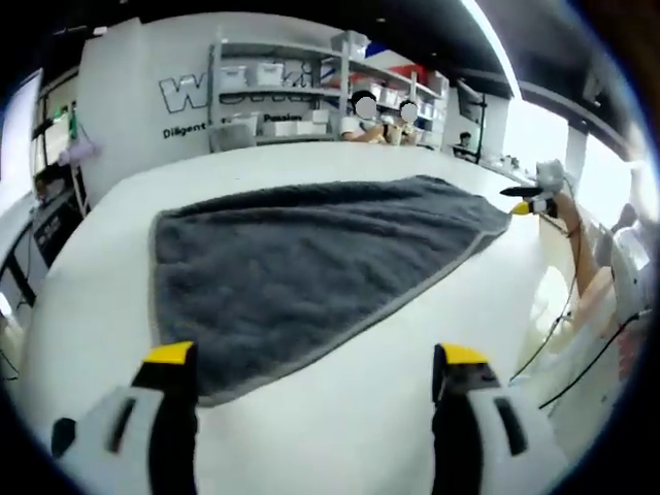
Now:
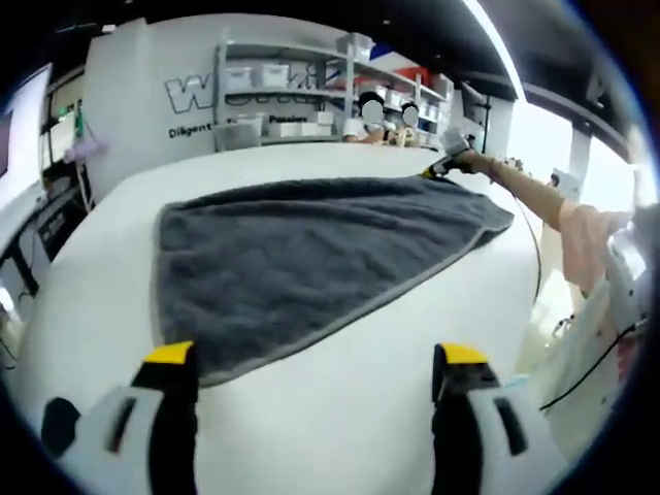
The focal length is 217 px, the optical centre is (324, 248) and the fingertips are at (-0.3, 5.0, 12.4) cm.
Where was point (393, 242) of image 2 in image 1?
[392, 251]
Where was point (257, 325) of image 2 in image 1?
[258, 344]
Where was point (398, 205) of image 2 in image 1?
[396, 210]
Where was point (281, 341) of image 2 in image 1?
[283, 360]
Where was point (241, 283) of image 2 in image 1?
[240, 297]
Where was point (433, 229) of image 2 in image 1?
[432, 235]
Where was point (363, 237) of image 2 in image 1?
[362, 246]
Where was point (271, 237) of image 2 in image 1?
[269, 248]
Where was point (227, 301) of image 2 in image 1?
[227, 317]
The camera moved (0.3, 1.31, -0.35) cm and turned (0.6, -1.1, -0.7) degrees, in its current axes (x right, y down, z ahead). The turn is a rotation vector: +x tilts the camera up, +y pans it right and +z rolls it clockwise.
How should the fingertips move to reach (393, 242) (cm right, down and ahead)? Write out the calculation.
Same point in image 1: (392, 251)
Lens distortion: small
With the camera's turn undone = (392, 251) rotated by (-0.6, 1.1, 0.7) degrees = (397, 254)
Disparity in y = 254 − 242 = 12 px
Pixels from centre = 254 − 248 = 6 px
Depth = (focal length × move down − pixels from centre × move ahead) / disparity = (217 × 1.31 − 6 × (-0.35)) / 12 = (284.27 − (-2.1)) / 12 = 286.37 / 12 = 23.9 cm
Right of the camera ≈ 7.8 cm
Down from the camera ≈ -0.6 cm
Offset = (right, down, depth) − fingertips = (7.8, -0.6, 23.9) − (-0.3, 5.0, 12.4) = (8.1, -5.6, 11.5) cm
Between the fingers? no
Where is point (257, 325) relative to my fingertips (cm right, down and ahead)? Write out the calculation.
Same point in image 1: (258, 344)
Lens distortion: too large to triangulate
Estimated depth ≈ 13.9 cm
Right of the camera ≈ -4.7 cm
Down from the camera ≈ 5.4 cm
Offset = (right, down, depth) − fingertips = (-4.7, 5.4, 13.9) − (-0.3, 5.0, 12.4) = (-4.4, 0.4, 1.5) cm
Between the fingers? maybe
